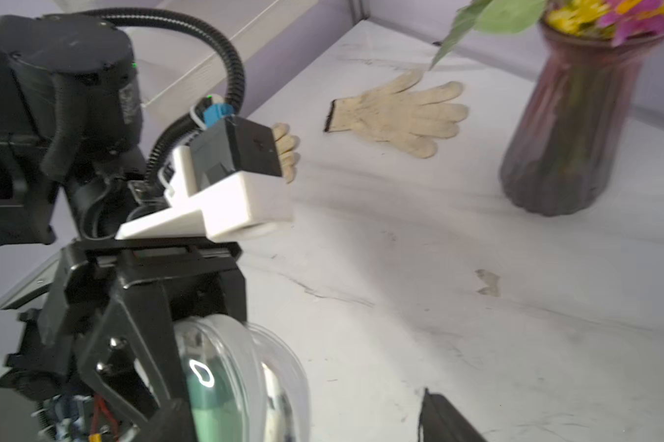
- Please give the horizontal and the vertical move that line up the jaws with the vase at (563,146). Measure in cm. Use signs: + is right and down.
= (25.4, -0.9)
- What is the remaining forward travel for the fingers to reach the vase at (563,146)? Measure in cm.
= 26.1
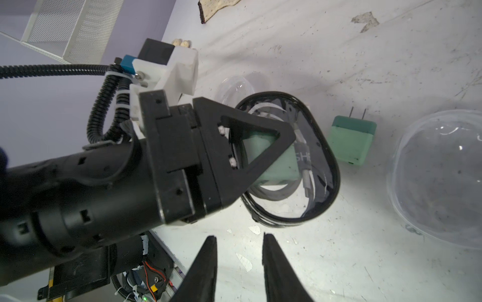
- Please give the horizontal and the vertical move that line up the jaws with the green charger at (350,139). Measure in cm. Count right and down as positive.
= (12.3, -1.2)
- What is the remaining forward travel for the fingers to reach the green charger at (350,139)? Measure in cm.
= 10.9
